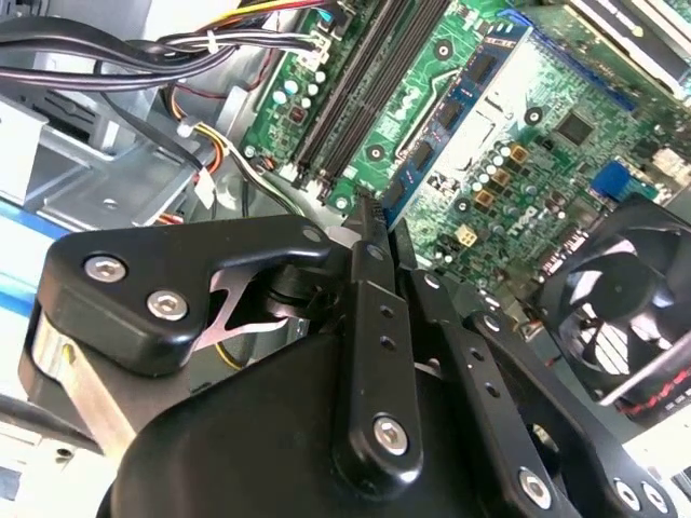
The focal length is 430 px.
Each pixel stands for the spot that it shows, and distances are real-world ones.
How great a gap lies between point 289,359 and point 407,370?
0.073 feet

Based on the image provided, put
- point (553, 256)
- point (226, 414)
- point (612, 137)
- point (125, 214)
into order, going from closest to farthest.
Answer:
point (226, 414)
point (125, 214)
point (612, 137)
point (553, 256)

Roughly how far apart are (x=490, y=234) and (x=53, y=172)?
27.4cm

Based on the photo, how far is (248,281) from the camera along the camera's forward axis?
10.3cm

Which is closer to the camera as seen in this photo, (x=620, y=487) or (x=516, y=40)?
(x=620, y=487)

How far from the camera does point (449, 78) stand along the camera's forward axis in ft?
0.871

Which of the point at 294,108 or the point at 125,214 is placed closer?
the point at 125,214

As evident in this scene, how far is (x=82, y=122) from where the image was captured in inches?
11.08

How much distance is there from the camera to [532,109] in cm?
27.6

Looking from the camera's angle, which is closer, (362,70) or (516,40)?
(516,40)

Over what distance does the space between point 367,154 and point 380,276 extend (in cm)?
18.9

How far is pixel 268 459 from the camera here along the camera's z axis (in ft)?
0.200

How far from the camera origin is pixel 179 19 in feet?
0.868

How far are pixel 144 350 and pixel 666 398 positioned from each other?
0.228 meters

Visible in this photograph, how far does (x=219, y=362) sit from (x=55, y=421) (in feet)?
0.323

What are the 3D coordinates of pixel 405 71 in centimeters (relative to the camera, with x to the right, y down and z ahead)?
(3.8, -11.3, 26.1)

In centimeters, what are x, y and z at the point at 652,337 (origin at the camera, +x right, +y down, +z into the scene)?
(14.8, 3.9, 20.3)

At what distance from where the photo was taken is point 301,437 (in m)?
0.067

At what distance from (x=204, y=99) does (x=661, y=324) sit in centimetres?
29.2

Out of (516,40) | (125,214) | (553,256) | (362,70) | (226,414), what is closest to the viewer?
(226,414)

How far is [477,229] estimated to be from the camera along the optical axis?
31.9 centimetres

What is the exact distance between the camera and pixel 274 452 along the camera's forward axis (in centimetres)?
6.2

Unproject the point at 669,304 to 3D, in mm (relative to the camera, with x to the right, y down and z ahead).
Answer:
(156, 24, 203)
